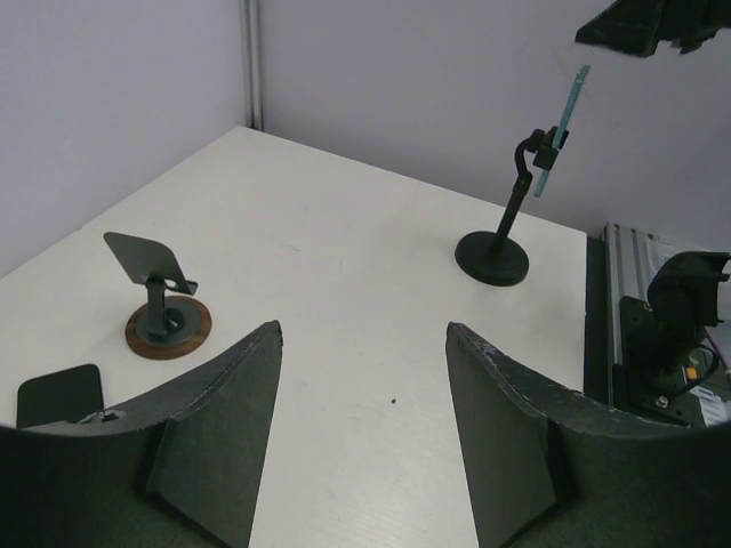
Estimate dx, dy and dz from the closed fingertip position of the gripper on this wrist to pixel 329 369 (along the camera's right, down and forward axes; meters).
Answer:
(-0.042, 0.083, 0.359)

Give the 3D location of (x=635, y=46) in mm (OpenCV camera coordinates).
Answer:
(248, -217, 410)

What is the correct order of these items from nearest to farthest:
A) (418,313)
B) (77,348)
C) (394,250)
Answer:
(77,348) < (418,313) < (394,250)

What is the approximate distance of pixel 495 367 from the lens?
0.103m

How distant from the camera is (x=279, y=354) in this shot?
0.489 ft

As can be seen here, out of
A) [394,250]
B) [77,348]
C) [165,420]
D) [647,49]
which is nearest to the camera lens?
[165,420]

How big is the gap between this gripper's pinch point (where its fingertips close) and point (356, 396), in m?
0.356

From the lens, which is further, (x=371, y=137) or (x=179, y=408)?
(x=371, y=137)

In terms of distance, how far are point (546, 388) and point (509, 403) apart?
0.038 feet

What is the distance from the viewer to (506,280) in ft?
2.115

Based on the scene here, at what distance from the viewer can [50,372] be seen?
46.1 centimetres

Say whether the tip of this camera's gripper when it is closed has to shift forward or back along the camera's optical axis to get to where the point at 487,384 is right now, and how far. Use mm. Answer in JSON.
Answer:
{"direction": "back", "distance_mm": 51}

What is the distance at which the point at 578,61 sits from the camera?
26.74 inches

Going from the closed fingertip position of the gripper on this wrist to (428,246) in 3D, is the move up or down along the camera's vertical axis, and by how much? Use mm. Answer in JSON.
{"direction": "up", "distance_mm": 71}

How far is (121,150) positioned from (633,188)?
82.6 cm

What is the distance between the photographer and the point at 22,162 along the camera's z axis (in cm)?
52.1

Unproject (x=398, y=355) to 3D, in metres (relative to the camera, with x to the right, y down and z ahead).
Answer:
(0.036, 0.089, 0.536)

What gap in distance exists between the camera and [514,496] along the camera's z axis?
0.268ft

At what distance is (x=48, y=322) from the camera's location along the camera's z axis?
19.88 inches

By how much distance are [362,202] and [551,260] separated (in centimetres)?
31.9

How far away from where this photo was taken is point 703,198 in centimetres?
73.3

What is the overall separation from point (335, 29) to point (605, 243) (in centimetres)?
60.2

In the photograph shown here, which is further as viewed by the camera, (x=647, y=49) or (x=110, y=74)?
(x=110, y=74)

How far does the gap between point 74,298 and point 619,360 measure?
2.230ft

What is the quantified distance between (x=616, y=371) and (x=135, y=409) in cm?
59.3

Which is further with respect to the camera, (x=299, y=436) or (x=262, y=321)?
(x=262, y=321)

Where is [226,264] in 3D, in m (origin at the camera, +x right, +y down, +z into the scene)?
(-0.193, -0.023, 0.611)
